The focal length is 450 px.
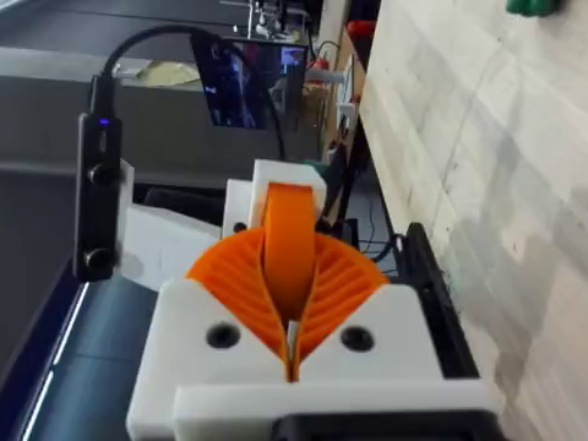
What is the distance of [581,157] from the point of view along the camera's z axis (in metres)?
0.244

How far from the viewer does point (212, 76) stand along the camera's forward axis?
1479 mm

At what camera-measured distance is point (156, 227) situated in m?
0.311

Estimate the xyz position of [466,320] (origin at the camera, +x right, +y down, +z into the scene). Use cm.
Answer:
(13.6, 7.9, 36.2)

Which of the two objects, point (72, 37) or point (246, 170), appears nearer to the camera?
point (246, 170)

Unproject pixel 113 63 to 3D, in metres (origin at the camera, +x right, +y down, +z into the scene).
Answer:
(-0.125, -0.109, 0.304)

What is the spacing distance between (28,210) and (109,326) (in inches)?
42.93

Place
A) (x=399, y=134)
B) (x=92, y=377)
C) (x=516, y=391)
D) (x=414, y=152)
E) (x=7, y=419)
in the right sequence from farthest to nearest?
(x=92, y=377)
(x=7, y=419)
(x=399, y=134)
(x=414, y=152)
(x=516, y=391)

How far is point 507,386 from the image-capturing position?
298mm

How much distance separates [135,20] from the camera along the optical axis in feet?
14.327

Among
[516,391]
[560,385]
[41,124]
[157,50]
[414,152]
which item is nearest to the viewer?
[560,385]

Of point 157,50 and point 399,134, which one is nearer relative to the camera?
point 399,134

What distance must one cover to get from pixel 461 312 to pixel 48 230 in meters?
3.164

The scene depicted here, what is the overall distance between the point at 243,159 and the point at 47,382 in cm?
201.1

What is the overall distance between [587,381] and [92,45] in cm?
450.5

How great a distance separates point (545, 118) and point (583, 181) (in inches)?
2.20

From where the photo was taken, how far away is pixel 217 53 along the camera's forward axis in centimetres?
136.3

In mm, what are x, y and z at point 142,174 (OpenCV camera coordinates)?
(-1129, -343, 3295)

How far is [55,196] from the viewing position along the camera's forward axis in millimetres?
3162

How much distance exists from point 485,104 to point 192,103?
2.901 metres

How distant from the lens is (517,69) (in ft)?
1.027

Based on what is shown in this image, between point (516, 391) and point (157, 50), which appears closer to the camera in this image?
point (516, 391)

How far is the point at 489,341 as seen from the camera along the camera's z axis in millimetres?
326
